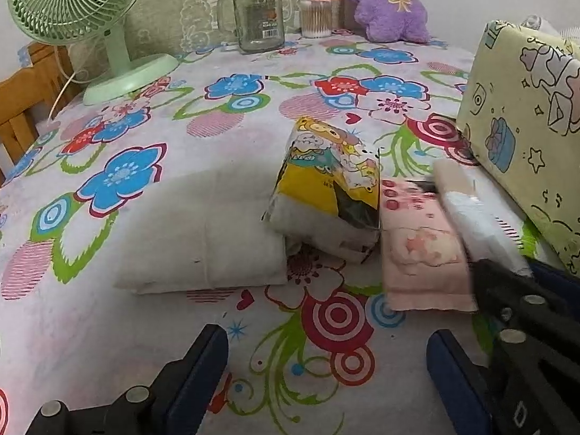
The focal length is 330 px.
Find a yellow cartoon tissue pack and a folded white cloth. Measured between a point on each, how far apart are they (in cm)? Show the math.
Yellow cartoon tissue pack: at (328, 196), depth ≈ 13.4 cm
Folded white cloth: at (206, 238), depth ≈ 14.1 cm
Offset across the image ≈ 5.8 cm
Depth offset = 14.1 − 13.4 = 0.7 cm
Distance = √(offset across the image² + depth offset²) = √(5.8² + 0.7²) = 5.8 cm
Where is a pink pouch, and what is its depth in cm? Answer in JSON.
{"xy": [421, 259], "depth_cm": 14.2}
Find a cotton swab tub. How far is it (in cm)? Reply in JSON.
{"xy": [317, 15], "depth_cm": 46.8}
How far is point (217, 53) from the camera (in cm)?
46.6
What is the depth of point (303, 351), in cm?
12.5
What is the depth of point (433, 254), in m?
0.144
